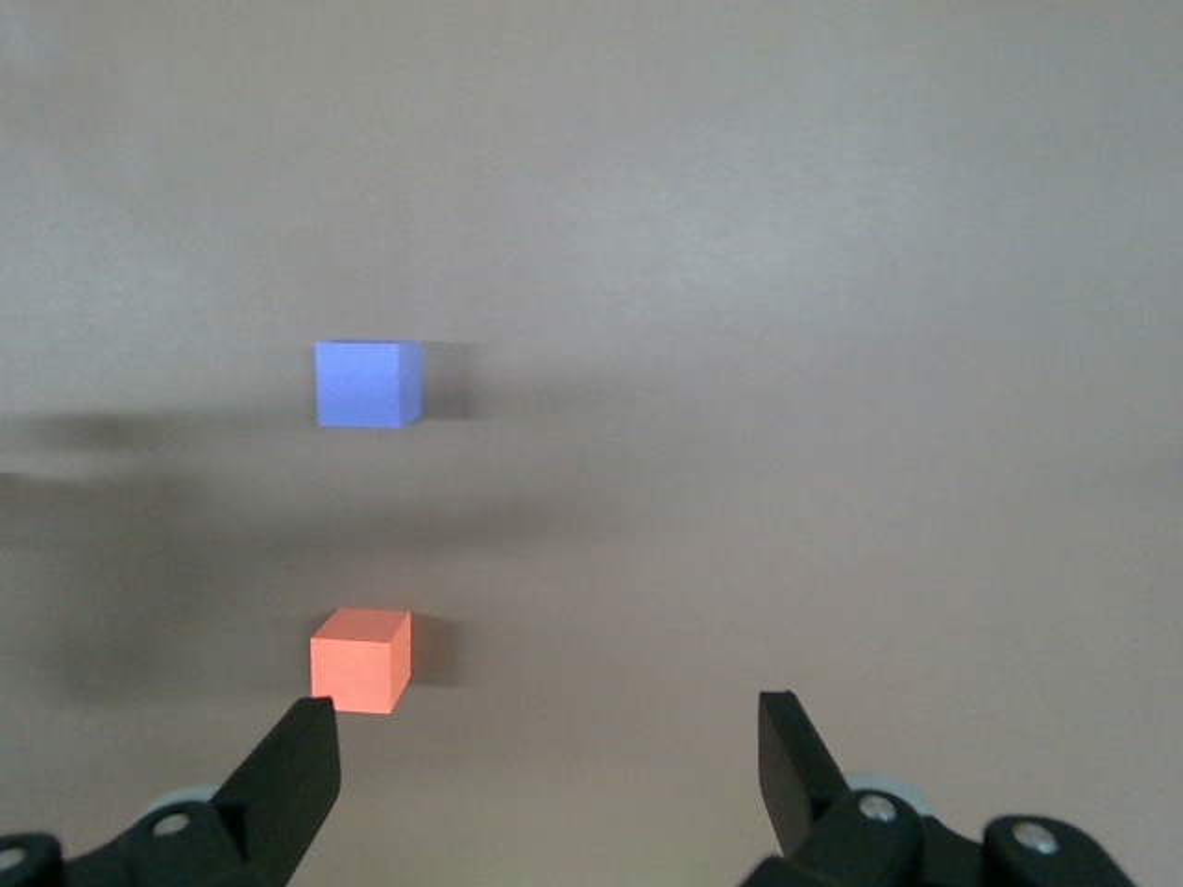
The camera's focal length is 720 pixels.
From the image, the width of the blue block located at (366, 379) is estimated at 7.4 cm.
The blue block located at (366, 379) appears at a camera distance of 50.4 cm.
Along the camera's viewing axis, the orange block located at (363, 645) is 54.8 cm out.
